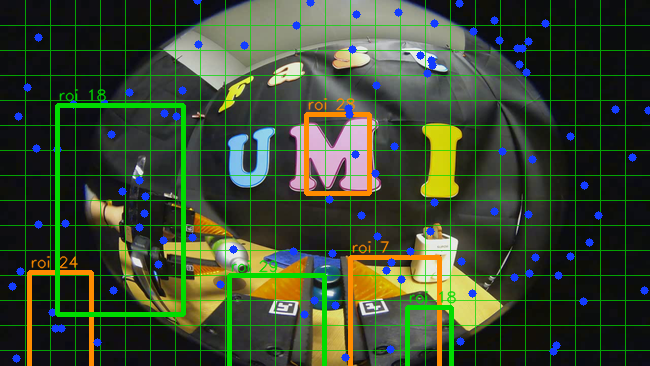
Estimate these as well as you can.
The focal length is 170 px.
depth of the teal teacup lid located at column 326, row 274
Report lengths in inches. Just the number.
4.2
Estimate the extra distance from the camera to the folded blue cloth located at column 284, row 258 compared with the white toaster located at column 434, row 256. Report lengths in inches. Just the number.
11.0
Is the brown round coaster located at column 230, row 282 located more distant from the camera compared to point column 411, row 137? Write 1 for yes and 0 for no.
0
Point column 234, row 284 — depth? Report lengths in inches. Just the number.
13.7
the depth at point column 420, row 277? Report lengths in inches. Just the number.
14.3
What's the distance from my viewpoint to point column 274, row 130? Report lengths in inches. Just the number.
29.8
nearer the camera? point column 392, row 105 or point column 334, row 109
point column 392, row 105
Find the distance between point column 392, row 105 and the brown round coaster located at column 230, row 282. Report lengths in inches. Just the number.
36.5
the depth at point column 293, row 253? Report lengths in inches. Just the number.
27.4
